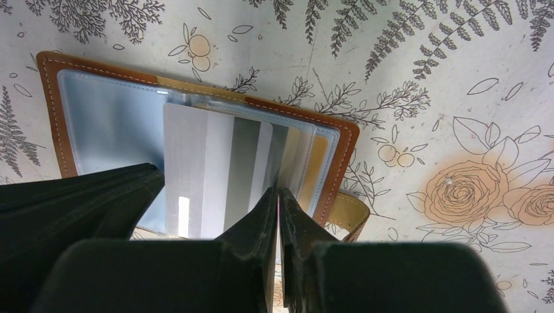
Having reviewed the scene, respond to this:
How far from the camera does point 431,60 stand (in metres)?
0.121

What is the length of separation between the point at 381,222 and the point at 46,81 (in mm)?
197

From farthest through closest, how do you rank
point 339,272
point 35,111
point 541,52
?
point 35,111 → point 541,52 → point 339,272

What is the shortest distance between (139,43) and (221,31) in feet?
0.134

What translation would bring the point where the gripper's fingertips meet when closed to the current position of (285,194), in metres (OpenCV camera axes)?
(0.003, -0.002, -0.014)

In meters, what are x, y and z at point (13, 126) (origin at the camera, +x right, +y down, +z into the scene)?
(-0.156, -0.019, 0.164)

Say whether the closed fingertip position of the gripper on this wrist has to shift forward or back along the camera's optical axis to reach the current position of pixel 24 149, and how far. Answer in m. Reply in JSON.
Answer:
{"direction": "forward", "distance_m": 0.021}

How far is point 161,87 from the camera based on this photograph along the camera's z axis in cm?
13.9

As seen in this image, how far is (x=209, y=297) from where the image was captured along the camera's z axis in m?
0.036

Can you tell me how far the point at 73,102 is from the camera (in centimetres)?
14.8

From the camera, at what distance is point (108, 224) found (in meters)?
0.128

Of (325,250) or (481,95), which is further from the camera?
(481,95)

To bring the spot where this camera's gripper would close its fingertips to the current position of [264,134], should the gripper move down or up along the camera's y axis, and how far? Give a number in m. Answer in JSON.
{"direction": "up", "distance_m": 0.031}

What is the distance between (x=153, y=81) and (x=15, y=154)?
0.374ft

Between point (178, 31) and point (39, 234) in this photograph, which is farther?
point (178, 31)

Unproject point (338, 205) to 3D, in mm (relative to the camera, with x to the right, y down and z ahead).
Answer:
(34, 26, 161)

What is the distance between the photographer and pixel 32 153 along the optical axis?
0.171m

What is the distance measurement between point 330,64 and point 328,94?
0.54 inches

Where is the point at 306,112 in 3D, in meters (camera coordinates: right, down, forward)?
(0.013, -0.023, 0.137)

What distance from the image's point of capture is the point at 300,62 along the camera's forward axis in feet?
0.421

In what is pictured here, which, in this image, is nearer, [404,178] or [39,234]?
[39,234]

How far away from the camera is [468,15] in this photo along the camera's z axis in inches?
4.41

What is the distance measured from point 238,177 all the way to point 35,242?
0.086 meters

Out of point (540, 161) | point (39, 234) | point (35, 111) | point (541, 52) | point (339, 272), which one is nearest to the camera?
point (339, 272)

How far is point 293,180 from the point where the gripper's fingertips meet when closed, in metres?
0.011

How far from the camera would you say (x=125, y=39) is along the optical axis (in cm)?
13.3

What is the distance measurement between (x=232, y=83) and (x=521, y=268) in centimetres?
19.8
